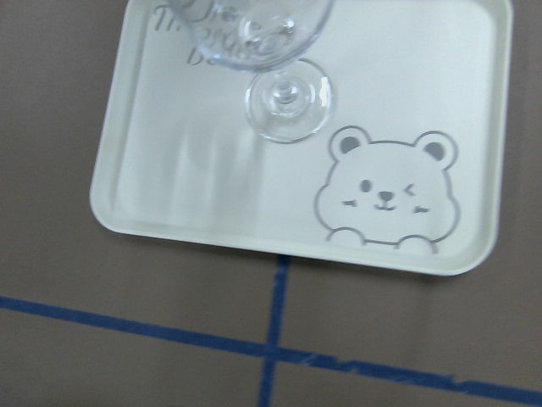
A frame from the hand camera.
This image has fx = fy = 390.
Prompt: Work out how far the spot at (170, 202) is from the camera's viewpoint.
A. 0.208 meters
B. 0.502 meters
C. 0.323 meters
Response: C

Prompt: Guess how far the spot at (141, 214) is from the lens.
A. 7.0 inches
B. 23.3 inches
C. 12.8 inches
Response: C

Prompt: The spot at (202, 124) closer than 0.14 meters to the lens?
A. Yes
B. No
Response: B

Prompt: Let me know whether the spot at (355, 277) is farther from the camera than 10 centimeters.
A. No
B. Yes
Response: B

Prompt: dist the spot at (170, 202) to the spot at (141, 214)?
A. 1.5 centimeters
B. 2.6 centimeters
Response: B

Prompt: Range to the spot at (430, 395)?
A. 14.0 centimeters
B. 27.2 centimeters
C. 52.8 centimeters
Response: B

